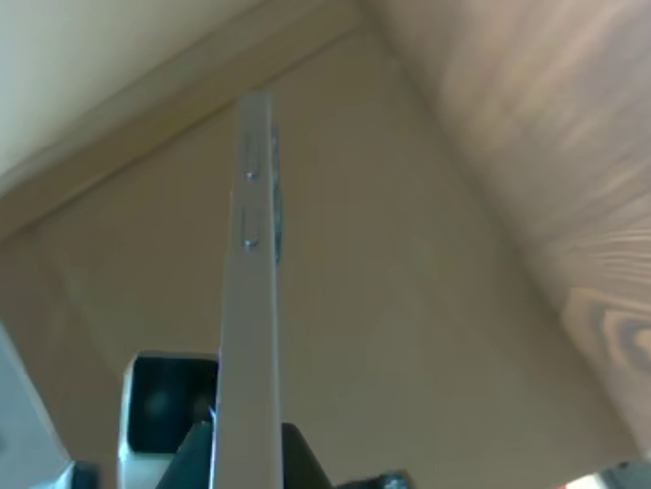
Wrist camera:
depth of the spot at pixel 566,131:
48.5 centimeters
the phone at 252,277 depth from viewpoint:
9.2 centimeters
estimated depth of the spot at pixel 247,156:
12.3 centimeters
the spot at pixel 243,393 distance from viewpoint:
7.3 centimeters
